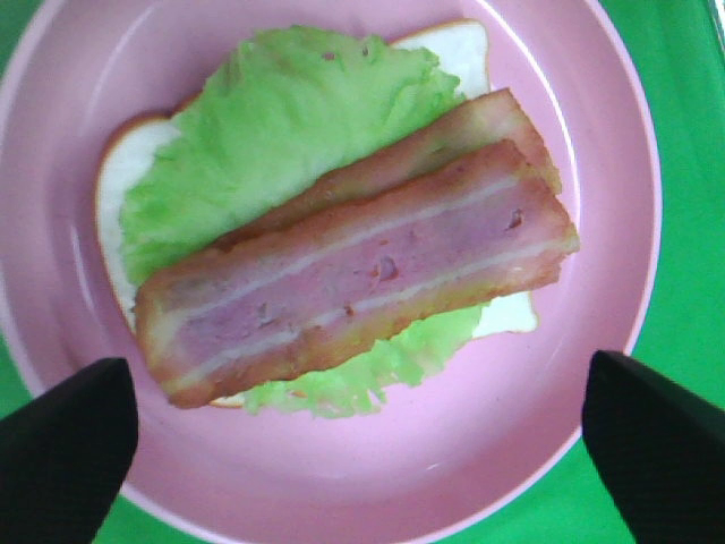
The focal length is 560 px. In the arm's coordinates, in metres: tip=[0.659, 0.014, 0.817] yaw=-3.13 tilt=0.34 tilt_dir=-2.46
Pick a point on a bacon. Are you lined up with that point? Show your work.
Bacon: at (280, 306)
Going straight down, the gripper lands at: (312, 327)
Offset right in the picture ~ -0.010 m
Offset up in the picture ~ 0.007 m
Picture right, in the arm's axes = (cos(yaw), sin(yaw)) = (cos(-3.13), sin(-3.13)) = (-1.000, -0.012)
Picture up, in the arm's axes = (-sin(yaw), cos(yaw)) = (0.012, -1.000)
Move = offset right * picture right + offset up * picture up = -0.010 * (-1.000, -0.012) + 0.007 * (0.012, -1.000) = (0.010, -0.007) m
New position = tip + move = (0.659, 0.014) + (0.010, -0.007) = (0.669, 0.007) m
Distance to move = sqrt(0.010**2 + (-0.007)**2) = 0.012 m
Lined up (within 0.02 m)? 0.012 < 0.02, so yes
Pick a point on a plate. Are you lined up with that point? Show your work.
Plate: at (457, 444)
Going straight down, the gripper lands at: (312, 327)
Offset right in the picture ~ 0.059 m
Offset up in the picture ~ -0.055 m
Picture right, in the arm's axes = (cos(yaw), sin(yaw)) = (cos(-3.13), sin(-3.13)) = (-1.000, -0.012)
Picture up, in the arm's axes = (-sin(yaw), cos(yaw)) = (0.012, -1.000)
Move = offset right * picture right + offset up * picture up = 0.059 * (-1.000, -0.012) + (-0.055) * (0.012, -1.000) = (-0.060, 0.054) m
New position = tip + move = (0.659, 0.014) + (-0.060, 0.054) = (0.599, 0.068) m
Distance to move = sqrt((-0.060)**2 + 0.054**2) = 0.081 m
Lined up (within 0.02 m)? 0.081 >= 0.02, so no
